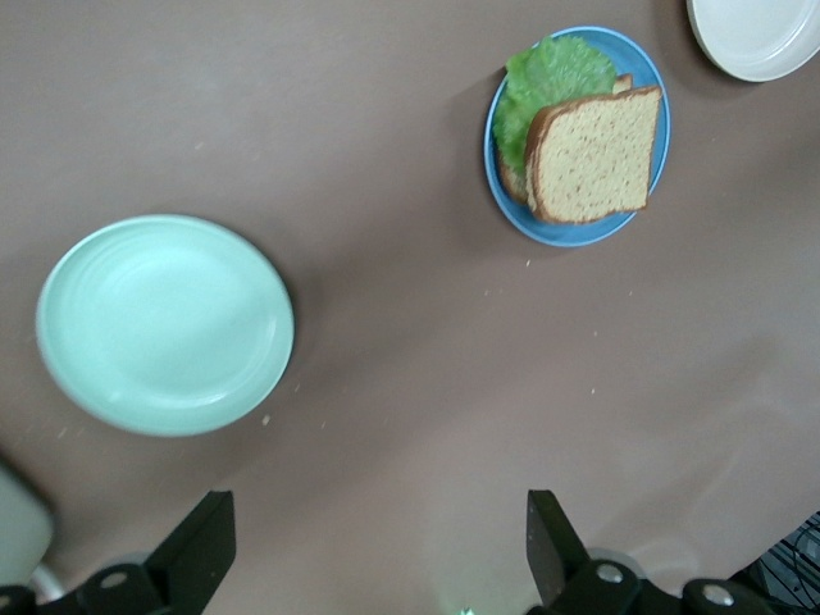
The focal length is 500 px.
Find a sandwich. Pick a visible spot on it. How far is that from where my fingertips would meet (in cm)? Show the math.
Where the fingertips would meet: at (382, 500), depth ≈ 16.4 cm
Sandwich: at (592, 154), depth ≈ 43.3 cm
Forward = object depth − fingertip depth = 43.3 − 16.4 = 26.9 cm
Right of the fingertips ≈ 16.7 cm
Down from the fingertips ≈ -20.1 cm
Distance = √(forward² + right² + down²) = √(26.9² + 16.7² + (-20.1)²) = 37.5 cm
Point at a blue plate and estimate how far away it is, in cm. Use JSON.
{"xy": [638, 58], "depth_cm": 46.2}
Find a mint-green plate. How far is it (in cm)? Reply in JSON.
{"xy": [164, 320], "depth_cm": 43.6}
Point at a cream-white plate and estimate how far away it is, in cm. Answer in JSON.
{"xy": [756, 32], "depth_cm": 49.8}
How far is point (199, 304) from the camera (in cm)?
43.9
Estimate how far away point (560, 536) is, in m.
0.121
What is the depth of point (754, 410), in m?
0.680
